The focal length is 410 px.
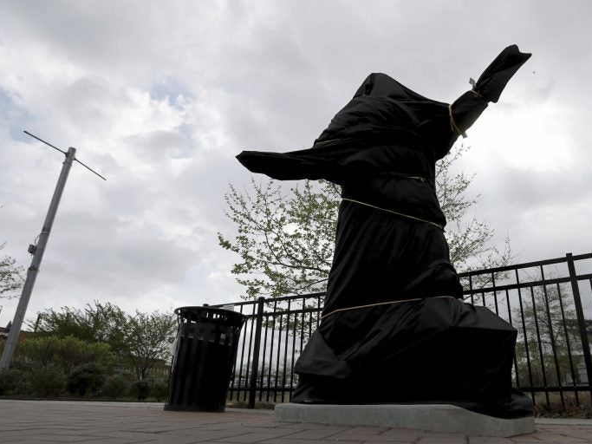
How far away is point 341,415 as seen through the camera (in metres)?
2.64

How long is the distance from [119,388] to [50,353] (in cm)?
410

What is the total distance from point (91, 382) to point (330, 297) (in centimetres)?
784

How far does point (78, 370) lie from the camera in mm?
8575

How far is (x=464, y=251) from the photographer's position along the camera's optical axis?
1071 centimetres

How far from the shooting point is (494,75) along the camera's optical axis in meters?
3.09

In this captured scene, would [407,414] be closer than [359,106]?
Yes

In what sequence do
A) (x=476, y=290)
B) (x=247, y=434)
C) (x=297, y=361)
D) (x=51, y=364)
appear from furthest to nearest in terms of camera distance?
(x=51, y=364), (x=476, y=290), (x=297, y=361), (x=247, y=434)

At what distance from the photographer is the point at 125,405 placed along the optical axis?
18.3ft

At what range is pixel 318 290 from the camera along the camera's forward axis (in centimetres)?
1078

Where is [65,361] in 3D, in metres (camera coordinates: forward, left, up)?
(11.76, 6.72, -4.05)

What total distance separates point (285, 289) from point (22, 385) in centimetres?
601

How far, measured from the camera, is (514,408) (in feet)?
8.12

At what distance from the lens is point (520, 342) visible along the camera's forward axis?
8616 mm

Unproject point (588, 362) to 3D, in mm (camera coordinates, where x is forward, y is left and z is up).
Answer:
(4094, -2900, -1390)

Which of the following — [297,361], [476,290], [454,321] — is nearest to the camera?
[454,321]

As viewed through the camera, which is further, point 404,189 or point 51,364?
point 51,364

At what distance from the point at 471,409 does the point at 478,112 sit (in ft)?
7.03

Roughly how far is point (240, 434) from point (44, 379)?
303 inches

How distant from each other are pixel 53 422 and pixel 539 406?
4969mm

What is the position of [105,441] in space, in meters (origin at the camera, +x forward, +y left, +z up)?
(1.66, 0.78, -0.90)

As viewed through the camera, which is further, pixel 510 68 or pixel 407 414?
pixel 510 68

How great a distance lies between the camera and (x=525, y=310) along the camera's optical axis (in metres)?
8.97
